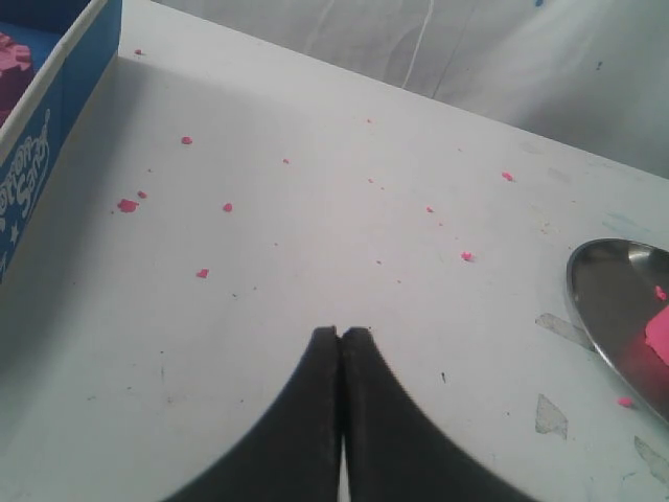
pixel column 83, row 459 depth value ... 22.9 centimeters.
pixel column 347, row 126 range from camera ... 55.8 centimeters.
pixel column 463, row 232 camera range ... 46.1 centimeters.
farther-by pixel column 549, row 101 vs pixel column 42, row 339 ... 49.3 centimeters.
more distant of pixel column 96, row 290 / pixel column 270, row 106 ... Pixel column 270, row 106.
line length pixel column 270, row 106 to pixel column 549, row 101 ... 44.4 centimeters.
